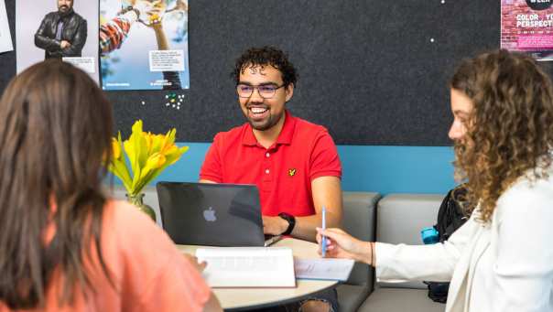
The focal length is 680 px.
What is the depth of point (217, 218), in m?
1.971
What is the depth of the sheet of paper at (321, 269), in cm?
172.8
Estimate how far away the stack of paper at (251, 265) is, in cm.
172.6
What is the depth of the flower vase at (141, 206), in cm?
204.7
